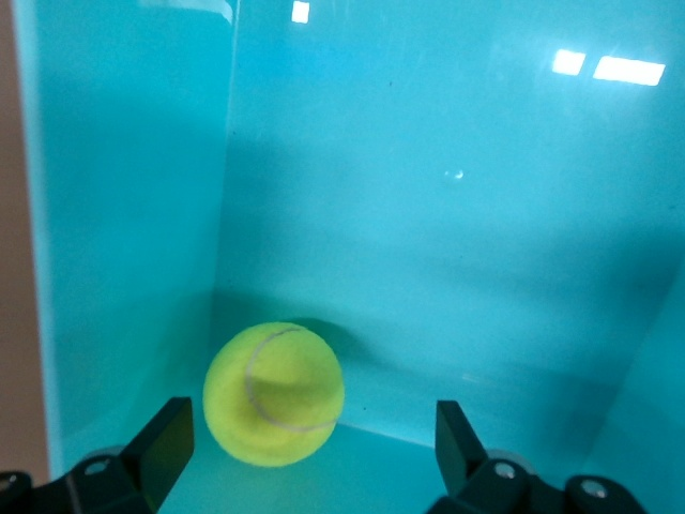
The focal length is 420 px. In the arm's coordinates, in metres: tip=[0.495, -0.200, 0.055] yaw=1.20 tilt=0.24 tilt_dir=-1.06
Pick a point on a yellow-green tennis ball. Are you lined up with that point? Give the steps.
Yellow-green tennis ball: pixel (275, 393)
Where the gripper would land: (325, 384)
Offset right in the image: about -0.020 m
Offset up in the image: about 0.001 m
Image right, in the arm's axes = (cos(yaw), sin(yaw)) = (cos(1.20), sin(1.20)) = (0.362, 0.932)
Image up, in the arm's axes = (-sin(yaw), cos(yaw)) = (-0.932, 0.362)
Move = offset right * image right + offset up * image up = -0.020 * (0.362, 0.932) + 0.001 * (-0.932, 0.362) = (-0.008, -0.018) m
Goal = tip + move = (0.495, -0.200) + (-0.008, -0.018) = (0.487, -0.218) m
Distance to move = sqrt((-0.008)^2 + (-0.018)^2) = 0.01970 m
Lined up (within 0.02 m)? 0.01970 < 0.02, so yes
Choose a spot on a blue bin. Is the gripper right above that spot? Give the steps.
Blue bin: pixel (428, 214)
Where the gripper would land: (325, 384)
Offset right in the image: about 0.041 m
Offset up in the image: about 0.068 m
Image right, in the arm's axes = (cos(yaw), sin(yaw)) = (cos(1.20), sin(1.20)) = (0.362, 0.932)
Image up, in the arm's axes = (-sin(yaw), cos(yaw)) = (-0.932, 0.362)
Move = offset right * image right + offset up * image up = 0.041 * (0.362, 0.932) + 0.068 * (-0.932, 0.362) = (-0.049, 0.063) m
Goal = tip + move = (0.495, -0.200) + (-0.049, 0.063) = (0.446, -0.137) m
Distance to move = sqrt((-0.049)^2 + 0.063^2) = 0.080 m
Lined up (within 0.02 m)? 0.080 >= 0.02, so no
